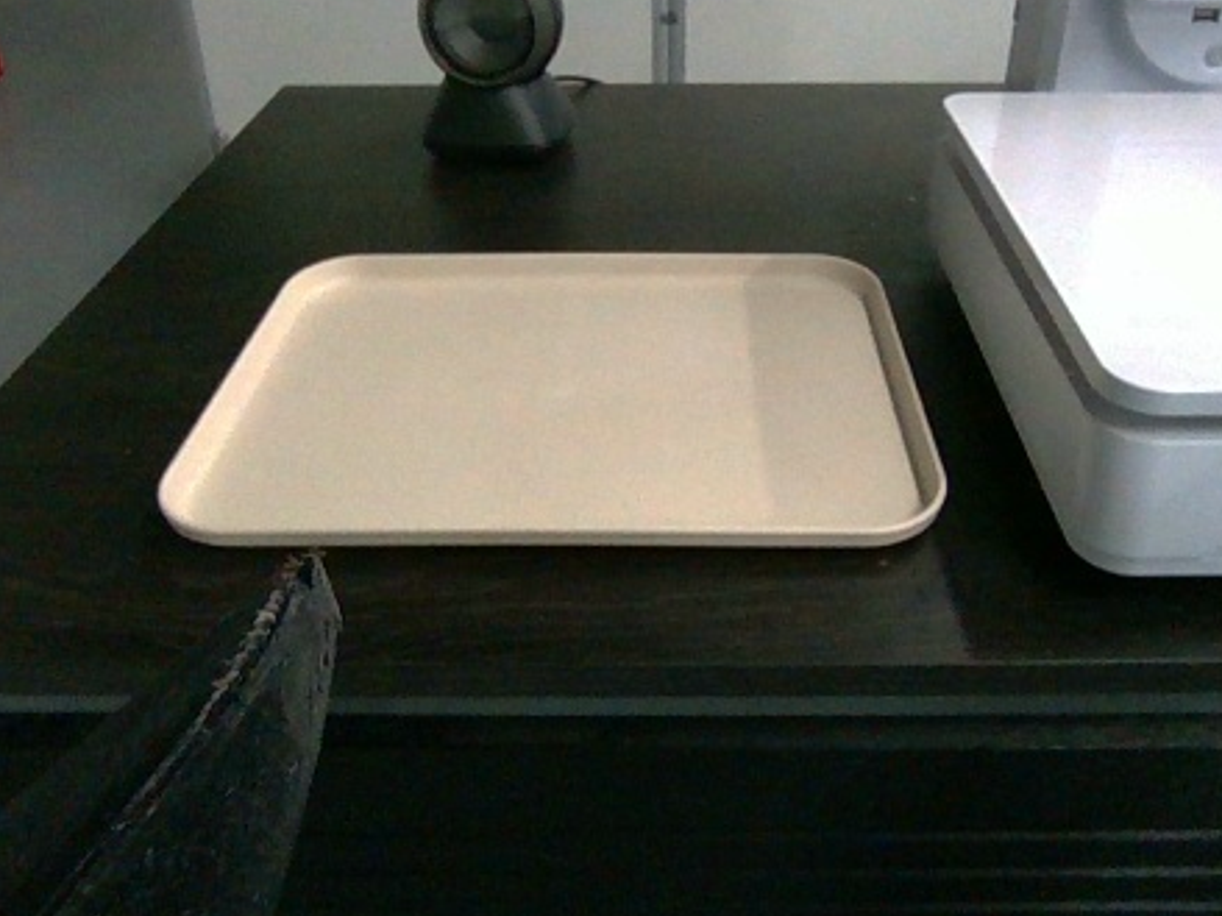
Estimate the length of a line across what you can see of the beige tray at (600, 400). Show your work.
True span ≈ 30.3 cm
Opposite edges: (210, 400), (919, 400)
Apparent span = 919 - 210 = 709 px
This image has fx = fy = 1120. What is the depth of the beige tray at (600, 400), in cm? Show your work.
Distance = focal length * true span / apparent span = 1120 * 30.3 / 709 = 47.9 cm
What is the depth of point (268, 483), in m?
0.446
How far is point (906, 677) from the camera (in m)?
0.369
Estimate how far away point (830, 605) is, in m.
0.390
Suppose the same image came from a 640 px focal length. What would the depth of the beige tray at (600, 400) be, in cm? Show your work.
Distance = focal length * true span / apparent span = 640 * 30.3 / 709 = 27.4 cm
